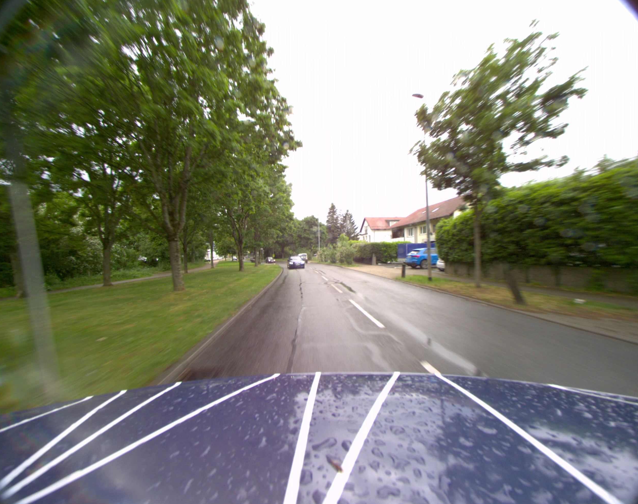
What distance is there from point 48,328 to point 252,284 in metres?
7.80

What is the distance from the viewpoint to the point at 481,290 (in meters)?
7.66

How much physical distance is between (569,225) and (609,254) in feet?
3.84

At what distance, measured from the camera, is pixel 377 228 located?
188 feet

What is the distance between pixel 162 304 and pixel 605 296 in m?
13.1

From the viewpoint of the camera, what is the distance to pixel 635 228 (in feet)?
18.5

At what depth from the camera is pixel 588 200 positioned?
255 inches

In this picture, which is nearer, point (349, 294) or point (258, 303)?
point (258, 303)

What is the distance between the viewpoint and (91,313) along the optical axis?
6.64 metres

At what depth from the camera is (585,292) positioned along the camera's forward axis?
22.8 ft

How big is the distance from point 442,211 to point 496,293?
2582cm

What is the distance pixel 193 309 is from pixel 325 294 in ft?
15.6

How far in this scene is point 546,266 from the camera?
810 cm

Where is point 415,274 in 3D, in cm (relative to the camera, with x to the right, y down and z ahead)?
(612, 142, 1468)

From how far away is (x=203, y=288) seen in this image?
11.3 meters

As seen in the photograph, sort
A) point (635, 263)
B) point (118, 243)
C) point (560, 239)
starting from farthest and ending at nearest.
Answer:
point (118, 243)
point (560, 239)
point (635, 263)

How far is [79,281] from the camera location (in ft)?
60.6

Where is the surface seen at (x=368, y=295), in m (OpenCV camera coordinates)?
(1.89, 1.64, 8.74)

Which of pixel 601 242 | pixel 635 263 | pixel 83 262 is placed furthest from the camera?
pixel 83 262

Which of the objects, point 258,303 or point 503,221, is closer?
point 258,303

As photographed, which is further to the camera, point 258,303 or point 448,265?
point 448,265

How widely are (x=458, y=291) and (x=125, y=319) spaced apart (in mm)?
10053

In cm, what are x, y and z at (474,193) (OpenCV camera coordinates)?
(492, -186, 740)
